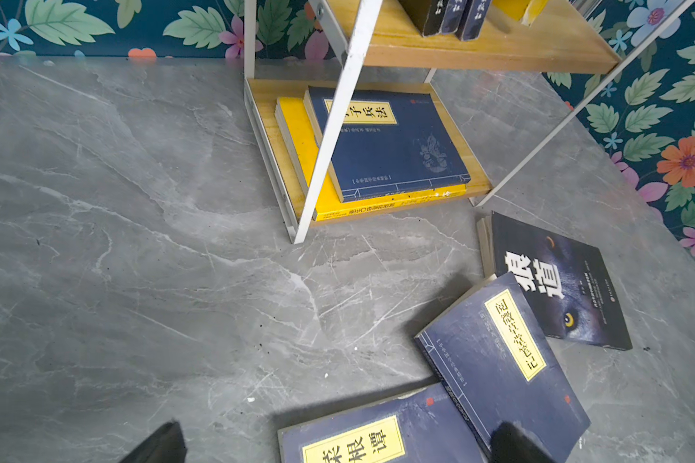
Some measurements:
Quick check: fingertips to the thin navy book near 484,345, along the approach axis, how far, in cm?
20.2

Quick check: fingertips to the yellow book near 293,122, along the approach axis, how far, in cm?
30.9

what correction lines the end effector up with the yellow book near 293,122? horizontal and vertical
Answer in cm.
5.4 to the left / 5.8 up

Determine the left-right offset of the thin navy book near 484,345 from the fingertips. Answer in cm.
15.3 to the right

